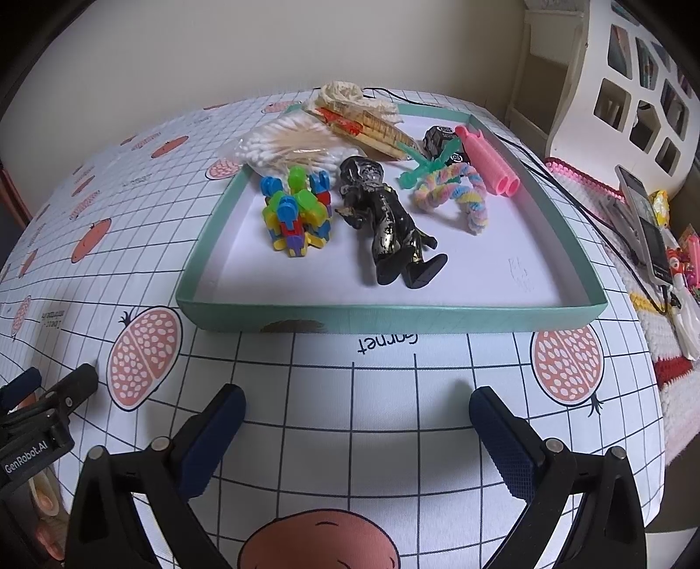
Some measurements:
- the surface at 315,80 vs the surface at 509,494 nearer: The surface at 509,494.
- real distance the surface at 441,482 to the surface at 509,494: 3.6 cm.
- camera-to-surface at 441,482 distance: 9.3 cm.
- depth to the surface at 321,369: 12.2 cm.
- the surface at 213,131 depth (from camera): 30.7 cm.
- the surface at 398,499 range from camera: 9.0 cm.
